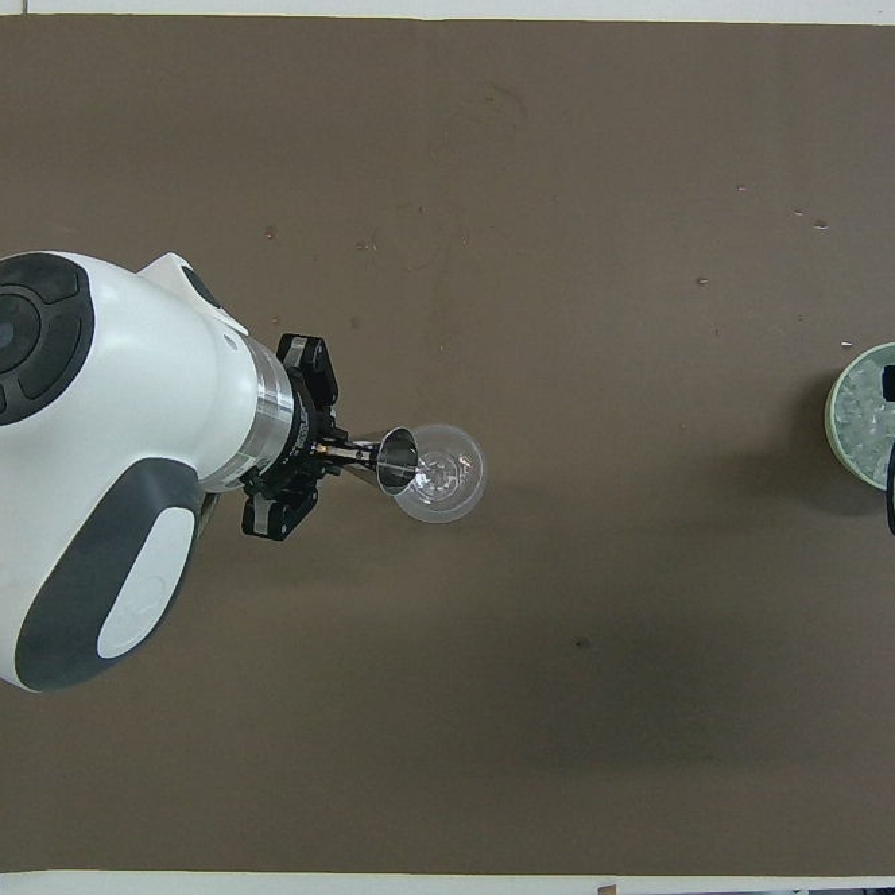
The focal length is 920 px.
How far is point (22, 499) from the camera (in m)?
0.338
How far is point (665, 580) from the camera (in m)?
0.841
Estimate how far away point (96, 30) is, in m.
0.894
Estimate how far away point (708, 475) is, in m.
0.849
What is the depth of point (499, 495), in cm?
84.8
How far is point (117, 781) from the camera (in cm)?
81.7
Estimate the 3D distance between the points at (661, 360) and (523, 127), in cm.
25.9
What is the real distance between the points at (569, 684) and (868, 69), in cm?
64.9
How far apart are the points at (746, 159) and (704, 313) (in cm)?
15.5
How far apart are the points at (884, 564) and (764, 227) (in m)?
0.331
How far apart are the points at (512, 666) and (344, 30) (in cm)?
62.2
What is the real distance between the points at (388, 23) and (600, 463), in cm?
46.9
